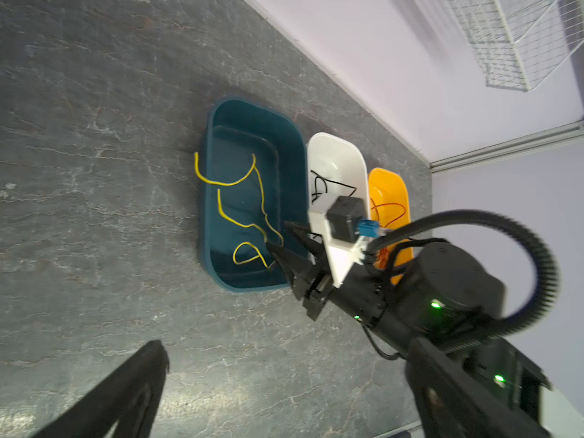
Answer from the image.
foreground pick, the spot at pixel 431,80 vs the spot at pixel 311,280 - the spot at pixel 311,280
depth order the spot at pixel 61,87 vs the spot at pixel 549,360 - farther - the spot at pixel 549,360
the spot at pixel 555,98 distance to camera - 61.0 centimetres
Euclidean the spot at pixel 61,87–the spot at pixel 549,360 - 105.8 centimetres
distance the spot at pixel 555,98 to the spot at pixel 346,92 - 49.6 centimetres
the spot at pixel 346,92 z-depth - 61.1 centimetres
